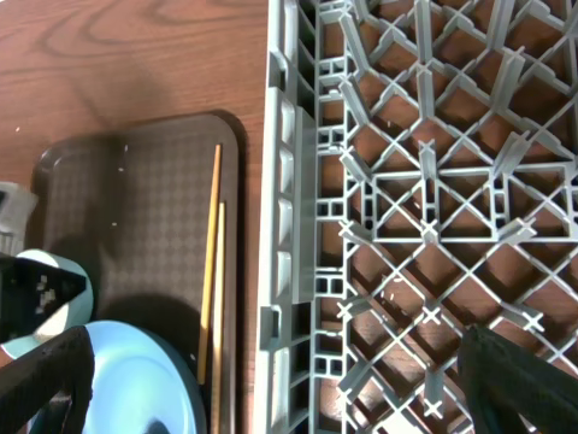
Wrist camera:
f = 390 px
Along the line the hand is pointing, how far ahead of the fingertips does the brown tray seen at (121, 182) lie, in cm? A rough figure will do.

36 centimeters

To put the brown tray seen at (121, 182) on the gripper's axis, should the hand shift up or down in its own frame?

Down

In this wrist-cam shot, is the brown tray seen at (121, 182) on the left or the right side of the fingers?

Left

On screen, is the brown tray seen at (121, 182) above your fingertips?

Yes

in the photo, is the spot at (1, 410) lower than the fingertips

Yes

